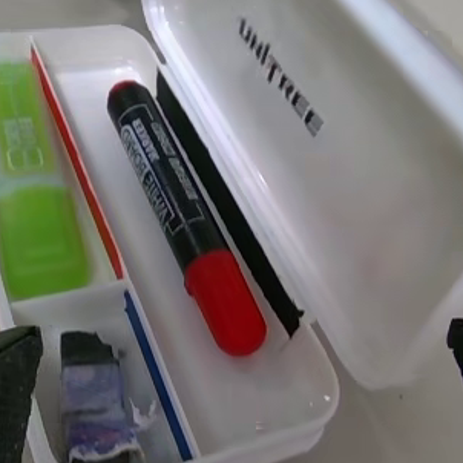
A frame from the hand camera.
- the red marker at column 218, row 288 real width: 1.7 cm
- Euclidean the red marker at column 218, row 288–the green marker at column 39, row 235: 6.0 cm
